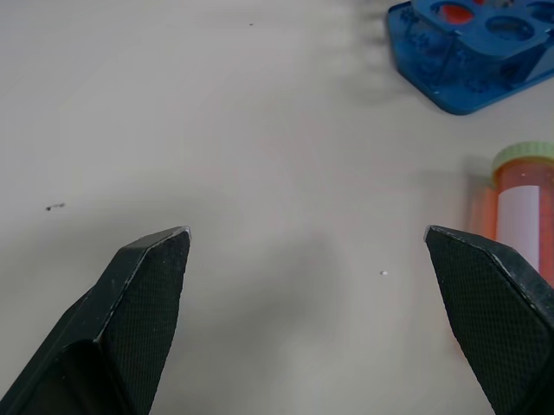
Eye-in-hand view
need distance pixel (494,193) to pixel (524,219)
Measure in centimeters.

approx. 3.4 centimeters

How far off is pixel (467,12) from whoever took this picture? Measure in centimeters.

approx. 21.7 centimeters

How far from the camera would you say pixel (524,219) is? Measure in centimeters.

approx. 15.3 centimeters

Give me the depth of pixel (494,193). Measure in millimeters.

approx. 184 millimeters

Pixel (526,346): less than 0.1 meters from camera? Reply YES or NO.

YES

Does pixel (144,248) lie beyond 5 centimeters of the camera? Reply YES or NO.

YES

